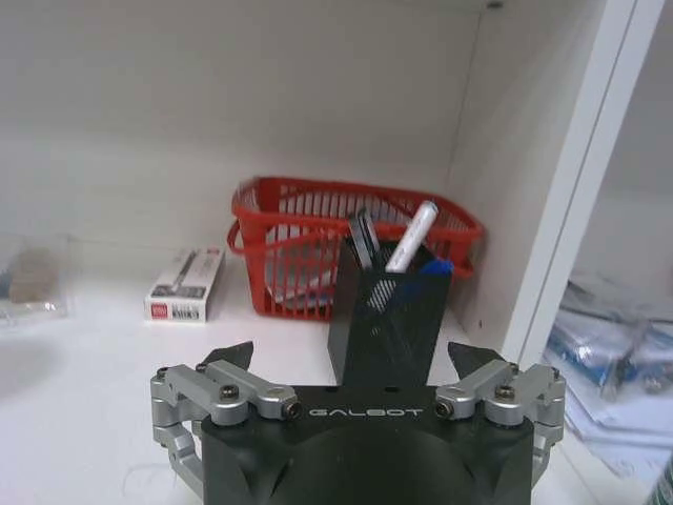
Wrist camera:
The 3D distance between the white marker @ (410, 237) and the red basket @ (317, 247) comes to 8.6 cm.
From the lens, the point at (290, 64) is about 48.2 cm away.
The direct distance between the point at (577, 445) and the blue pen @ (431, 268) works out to 16.8 cm.
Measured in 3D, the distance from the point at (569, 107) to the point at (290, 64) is 31.3 cm.
